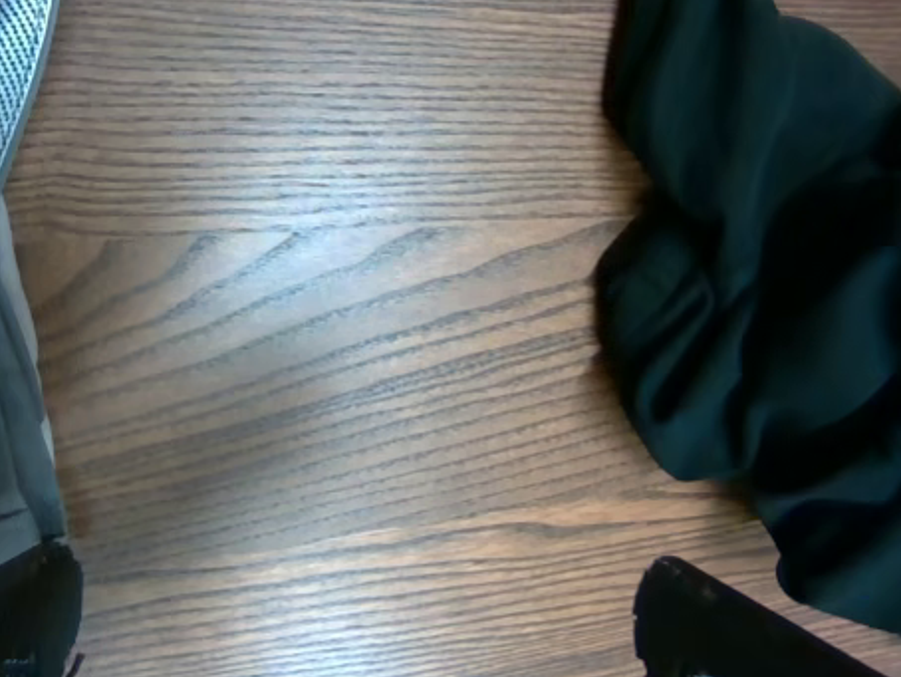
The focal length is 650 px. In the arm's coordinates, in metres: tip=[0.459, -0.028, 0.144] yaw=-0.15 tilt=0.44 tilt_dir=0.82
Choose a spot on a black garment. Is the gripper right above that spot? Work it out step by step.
Black garment: at (794, 278)
Spot straight below the gripper: (257, 402)
Gap right in the image ≈ 0.186 m
Gap up in the image ≈ 0.047 m
Image right, in the arm's axes = (cos(yaw), sin(yaw)) = (cos(-0.15), sin(-0.15)) = (0.989, -0.149)
Image up, in the arm's axes = (-sin(yaw), cos(yaw)) = (0.149, 0.989)
Move = gap right * image right + gap up * image up = 0.186 * (0.989, -0.149) + 0.047 * (0.149, 0.989) = (0.191, 0.019) m
New position = tip + move = (0.459, -0.028) + (0.191, 0.019) = (0.650, -0.009) m
Length of the move = sqrt(0.191^2 + 0.019^2) = 0.192 m
Lined up (within 0.02 m)? 0.192 >= 0.02, so no
